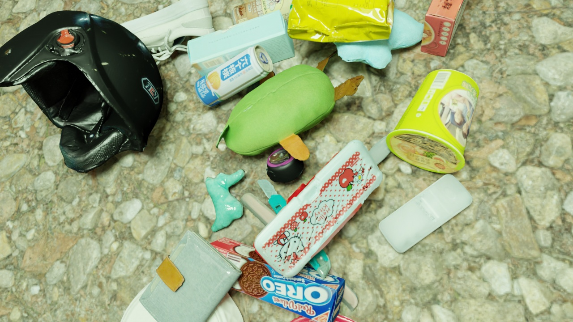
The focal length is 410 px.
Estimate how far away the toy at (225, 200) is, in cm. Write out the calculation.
Endpoints: (220, 172), (220, 230)
True size ~ 9.4 cm
Size in pixels = 230 - 172 = 58 px
Distance = focal length * true size / size in pixels = 410 * 9.4 / 58 = 66.4 cm
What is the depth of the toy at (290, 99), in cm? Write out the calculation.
Endpoints: (334, 51), (260, 153)
True size ~ 20.1 cm
Size in pixels = sqrt((334 - 260)**2 + (153 - 51)**2) = 126 px
Distance = focal length * true size / size in pixels = 410 * 20.1 / 126 = 65.4 cm
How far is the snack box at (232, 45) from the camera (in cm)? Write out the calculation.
Endpoints: (190, 63), (287, 31)
True size ~ 17.8 cm
Size in pixels = sqrt((287 - 190)**2 + (63 - 31)**2) = 102 px
Distance = focal length * true size / size in pixels = 410 * 17.8 / 102 = 71.5 cm
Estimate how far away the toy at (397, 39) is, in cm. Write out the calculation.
Endpoints: (347, 62), (418, 22)
True size ~ 13.1 cm
Size in pixels = sqrt((418 - 347)**2 + (62 - 22)**2) = 81 px
Distance = focal length * true size / size in pixels = 410 * 13.1 / 81 = 66.3 cm
